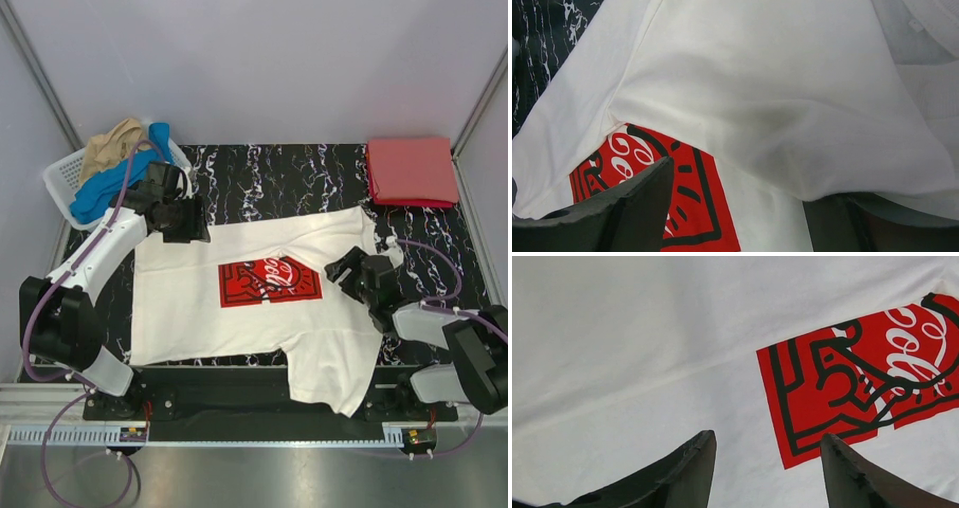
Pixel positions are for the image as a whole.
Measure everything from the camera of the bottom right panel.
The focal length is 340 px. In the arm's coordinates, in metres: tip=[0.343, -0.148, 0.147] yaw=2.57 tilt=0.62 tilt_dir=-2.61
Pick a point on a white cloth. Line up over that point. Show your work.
White cloth: pixel (669, 315)
Going straight down, the gripper lands at: (718, 370)
Offset right in the image ≈ -0.034 m
Offset up in the image ≈ 0.044 m
Image right, in the arm's axes = (cos(yaw), sin(yaw)) = (cos(2.57), sin(2.57)) = (-0.841, 0.541)
Image up, in the arm's axes = (-sin(yaw), cos(yaw)) = (-0.541, -0.841)
Move = offset right · image right + offset up · image up = -0.034 · (-0.841, 0.541) + 0.044 · (-0.541, -0.841) = (0.005, -0.055) m
Goal = tip + move = (0.343, -0.148) + (0.005, -0.055) = (0.348, -0.203) m
Distance to move = √(0.005² + (-0.055)²) = 0.055 m
Lined up before the move (within 0.02 m)? 0.055 ≥ 0.02, so no
